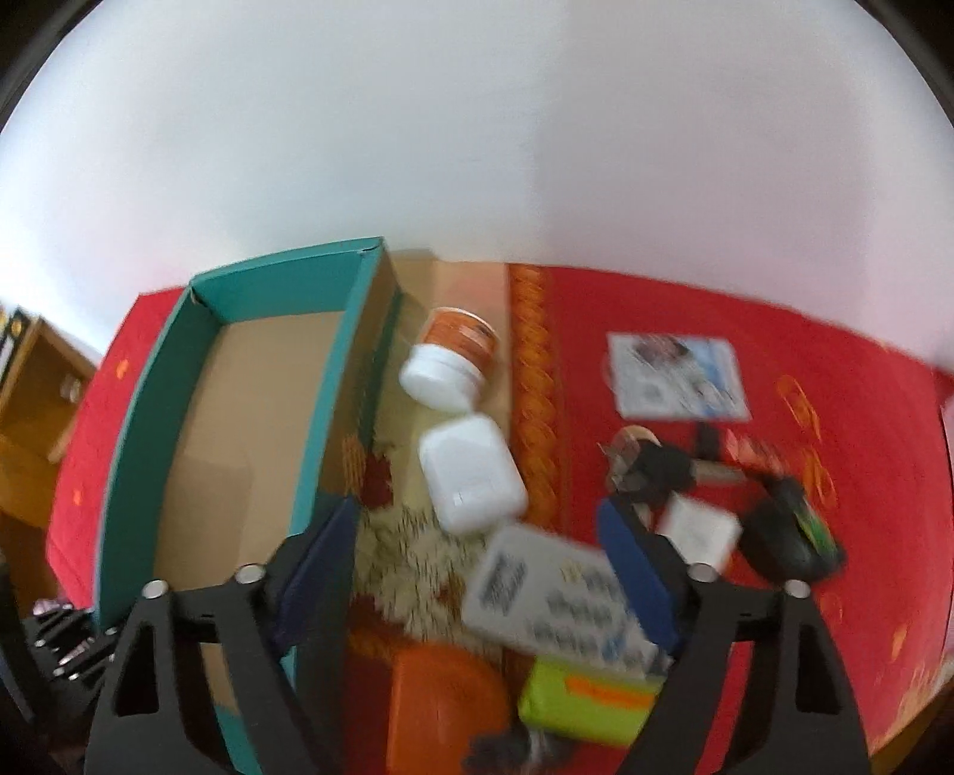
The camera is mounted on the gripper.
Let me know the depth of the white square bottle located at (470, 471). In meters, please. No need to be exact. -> The camera is 0.17 m from the white square bottle located at (470, 471).
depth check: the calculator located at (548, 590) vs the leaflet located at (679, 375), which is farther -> The leaflet.
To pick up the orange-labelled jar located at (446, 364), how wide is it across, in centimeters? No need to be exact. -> It's about 4 cm across.
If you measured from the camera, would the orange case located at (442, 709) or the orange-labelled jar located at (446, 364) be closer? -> The orange case is nearer the lens.
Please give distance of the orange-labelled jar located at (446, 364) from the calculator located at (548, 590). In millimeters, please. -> About 117 mm apart.
